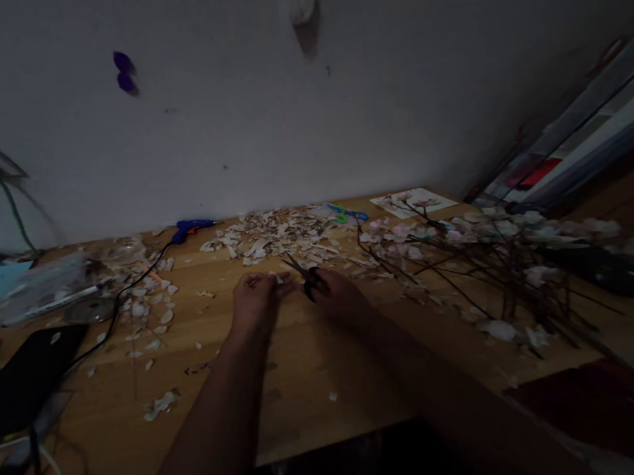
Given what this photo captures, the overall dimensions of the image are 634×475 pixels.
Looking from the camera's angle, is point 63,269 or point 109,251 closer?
point 63,269

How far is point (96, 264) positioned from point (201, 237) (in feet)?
0.833

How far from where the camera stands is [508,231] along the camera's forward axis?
48.3cm

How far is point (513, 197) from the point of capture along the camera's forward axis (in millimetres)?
1733

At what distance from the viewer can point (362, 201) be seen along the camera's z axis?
2.279 ft

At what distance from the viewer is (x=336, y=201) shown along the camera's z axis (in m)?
0.692

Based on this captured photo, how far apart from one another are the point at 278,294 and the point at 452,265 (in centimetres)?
36.8

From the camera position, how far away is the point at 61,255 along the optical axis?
414 mm

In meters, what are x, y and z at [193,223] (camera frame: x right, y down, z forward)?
(-0.346, -0.051, 0.532)

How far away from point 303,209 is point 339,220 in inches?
4.80

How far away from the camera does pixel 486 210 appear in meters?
0.505

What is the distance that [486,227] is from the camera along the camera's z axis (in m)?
0.494

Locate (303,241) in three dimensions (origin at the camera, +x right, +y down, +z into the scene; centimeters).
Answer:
(-3.7, 1.2, 51.7)

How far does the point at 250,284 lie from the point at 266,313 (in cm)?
7.4

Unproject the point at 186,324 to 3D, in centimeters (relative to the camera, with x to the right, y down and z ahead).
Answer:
(-23.0, 20.4, 33.2)

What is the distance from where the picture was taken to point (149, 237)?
496mm

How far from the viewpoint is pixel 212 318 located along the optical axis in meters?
0.347

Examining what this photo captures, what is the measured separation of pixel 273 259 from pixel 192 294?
19.2 cm

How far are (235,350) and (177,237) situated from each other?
1.300 feet
